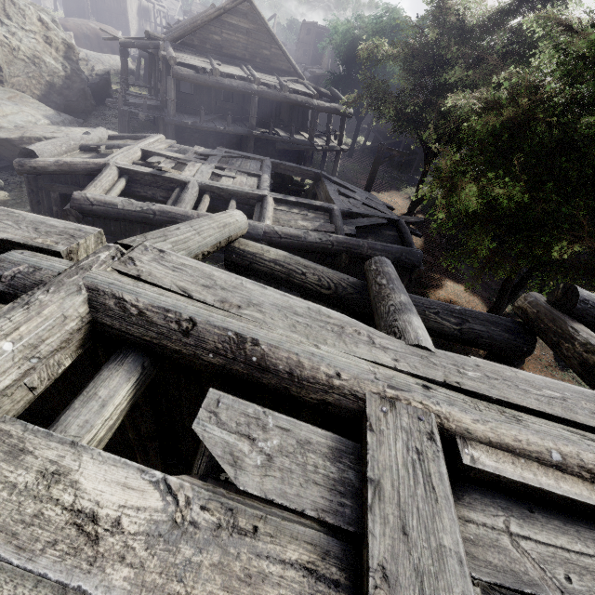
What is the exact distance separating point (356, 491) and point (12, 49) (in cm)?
2560

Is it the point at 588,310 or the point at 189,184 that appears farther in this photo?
the point at 189,184

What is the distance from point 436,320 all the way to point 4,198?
15.7 meters

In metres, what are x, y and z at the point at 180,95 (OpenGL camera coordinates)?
(-6.91, 11.98, -17.62)

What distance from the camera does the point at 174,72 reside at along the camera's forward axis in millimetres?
15312

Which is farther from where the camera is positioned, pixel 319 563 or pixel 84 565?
pixel 319 563

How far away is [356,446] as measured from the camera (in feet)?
5.07

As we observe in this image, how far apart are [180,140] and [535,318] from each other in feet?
69.1

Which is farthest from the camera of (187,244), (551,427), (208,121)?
(208,121)

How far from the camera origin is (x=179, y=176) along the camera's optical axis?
8805 millimetres

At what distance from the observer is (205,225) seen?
319 centimetres

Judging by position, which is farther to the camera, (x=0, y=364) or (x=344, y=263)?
(x=344, y=263)

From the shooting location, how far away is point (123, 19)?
46.7m

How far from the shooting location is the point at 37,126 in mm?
13172

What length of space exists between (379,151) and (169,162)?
922cm

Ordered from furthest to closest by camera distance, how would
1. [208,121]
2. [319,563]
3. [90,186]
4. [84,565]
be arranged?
[208,121]
[90,186]
[319,563]
[84,565]

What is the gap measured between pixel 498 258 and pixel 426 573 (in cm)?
1000

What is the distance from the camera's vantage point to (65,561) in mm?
999

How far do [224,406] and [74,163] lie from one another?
32.8 ft

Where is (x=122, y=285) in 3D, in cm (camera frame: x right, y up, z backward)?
(-107, 7, -182)

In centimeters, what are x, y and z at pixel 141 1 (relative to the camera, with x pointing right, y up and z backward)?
(-2580, 4905, -4928)

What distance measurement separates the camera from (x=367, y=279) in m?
3.94

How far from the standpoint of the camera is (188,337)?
1.72m
